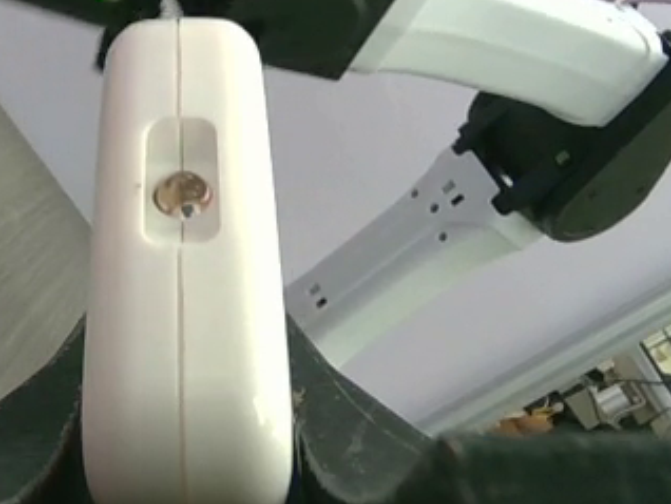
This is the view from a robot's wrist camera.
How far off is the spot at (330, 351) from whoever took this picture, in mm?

525 millimetres

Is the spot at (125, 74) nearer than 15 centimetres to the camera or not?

yes

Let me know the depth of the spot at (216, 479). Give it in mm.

65 millimetres

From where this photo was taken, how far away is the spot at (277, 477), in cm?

6.7 centimetres

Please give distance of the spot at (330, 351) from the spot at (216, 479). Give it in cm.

46.2 centimetres

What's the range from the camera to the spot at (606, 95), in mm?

414 millimetres

